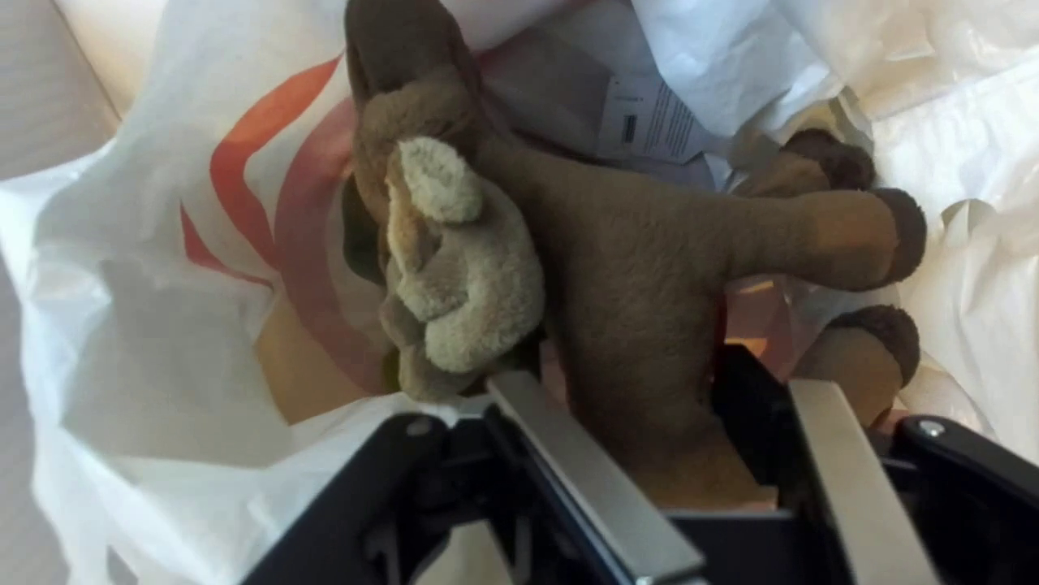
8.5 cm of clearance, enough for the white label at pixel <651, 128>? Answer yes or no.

Yes.

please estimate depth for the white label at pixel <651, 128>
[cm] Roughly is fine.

24 cm.

